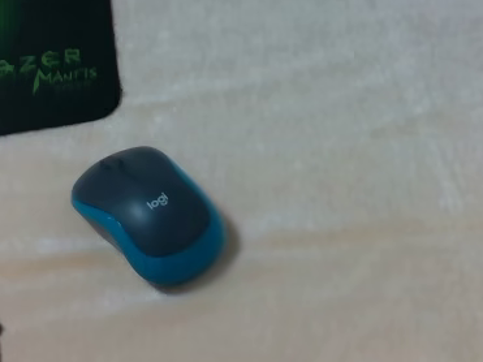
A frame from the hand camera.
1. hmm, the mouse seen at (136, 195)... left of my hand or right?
Left
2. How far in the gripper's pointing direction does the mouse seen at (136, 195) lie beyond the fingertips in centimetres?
26.1 cm
